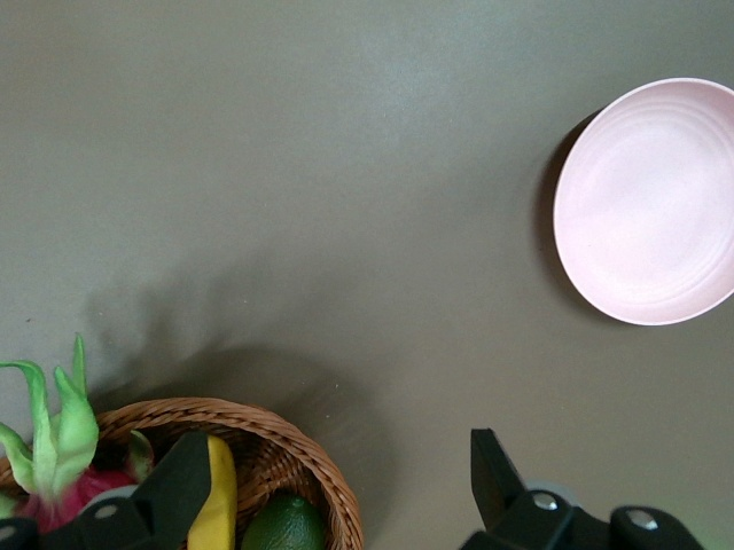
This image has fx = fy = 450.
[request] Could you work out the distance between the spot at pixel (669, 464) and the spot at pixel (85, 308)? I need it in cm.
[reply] 54.2cm.
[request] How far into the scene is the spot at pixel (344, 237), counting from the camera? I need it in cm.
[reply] 35.3cm.
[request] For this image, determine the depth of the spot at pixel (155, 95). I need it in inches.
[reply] 12.6in.
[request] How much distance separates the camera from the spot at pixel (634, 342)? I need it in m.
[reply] 0.398m.
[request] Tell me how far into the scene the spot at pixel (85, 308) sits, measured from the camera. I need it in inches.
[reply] 13.4in.
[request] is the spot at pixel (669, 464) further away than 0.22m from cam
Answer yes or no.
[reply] Yes.
